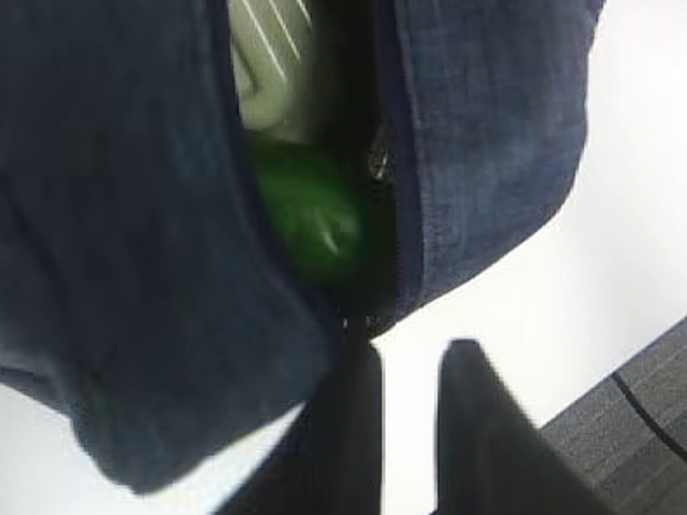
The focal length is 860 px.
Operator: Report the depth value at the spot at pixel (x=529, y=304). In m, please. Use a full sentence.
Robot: The spot at pixel (x=529, y=304) lies at roughly 0.400 meters from the camera.
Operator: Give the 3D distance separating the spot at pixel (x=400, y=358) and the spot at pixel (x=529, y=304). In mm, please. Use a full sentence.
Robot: The Euclidean distance from the spot at pixel (x=400, y=358) to the spot at pixel (x=529, y=304) measures 70 millimeters.
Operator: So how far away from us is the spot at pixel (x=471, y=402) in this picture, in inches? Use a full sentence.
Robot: The estimated depth of the spot at pixel (x=471, y=402) from the camera is 3.9 inches.
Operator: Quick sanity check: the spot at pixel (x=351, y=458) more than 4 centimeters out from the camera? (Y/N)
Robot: Y.
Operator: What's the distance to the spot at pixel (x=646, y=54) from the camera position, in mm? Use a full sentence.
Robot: The spot at pixel (x=646, y=54) appears at a camera distance of 435 millimeters.
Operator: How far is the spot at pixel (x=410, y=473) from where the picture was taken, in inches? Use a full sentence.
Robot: From the lens, the spot at pixel (x=410, y=473) is about 14.8 inches away.
